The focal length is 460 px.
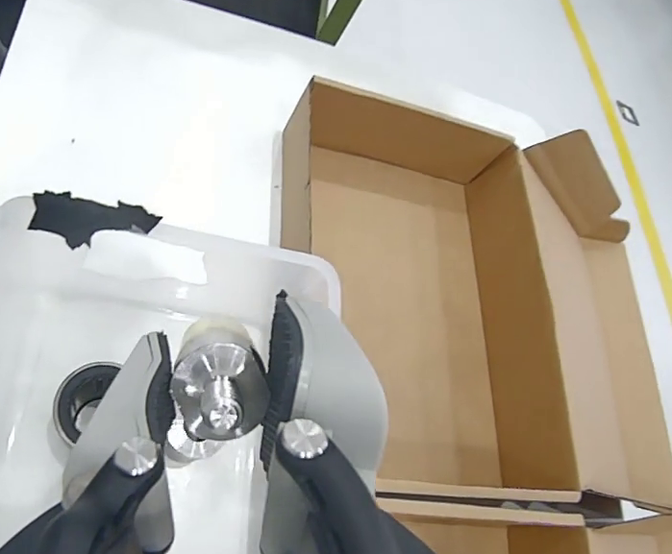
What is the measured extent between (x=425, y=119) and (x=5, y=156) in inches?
14.04

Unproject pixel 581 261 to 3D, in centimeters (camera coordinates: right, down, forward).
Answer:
(27.8, -1.6, 59.3)

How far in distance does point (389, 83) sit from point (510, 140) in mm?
150

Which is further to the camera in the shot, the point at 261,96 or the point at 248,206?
the point at 261,96

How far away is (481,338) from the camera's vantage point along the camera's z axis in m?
0.453

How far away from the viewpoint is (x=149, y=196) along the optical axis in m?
0.364

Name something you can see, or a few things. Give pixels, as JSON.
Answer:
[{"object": "shiny stepped metal cylinder", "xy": [207, 391]}]

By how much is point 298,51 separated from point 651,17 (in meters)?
3.437

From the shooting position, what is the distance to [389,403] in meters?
0.381

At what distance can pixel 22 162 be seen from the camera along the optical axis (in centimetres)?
32.6

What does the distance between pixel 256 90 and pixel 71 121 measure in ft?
0.588

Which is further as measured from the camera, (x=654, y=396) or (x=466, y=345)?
(x=654, y=396)

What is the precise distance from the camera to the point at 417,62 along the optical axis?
68.17 inches

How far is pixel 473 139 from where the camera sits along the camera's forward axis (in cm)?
47.7

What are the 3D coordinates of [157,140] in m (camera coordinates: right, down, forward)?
(-0.156, -0.119, 0.390)

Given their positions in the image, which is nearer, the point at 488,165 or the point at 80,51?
the point at 80,51

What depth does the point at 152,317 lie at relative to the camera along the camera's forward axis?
0.321 m

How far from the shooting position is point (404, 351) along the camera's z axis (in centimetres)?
40.8
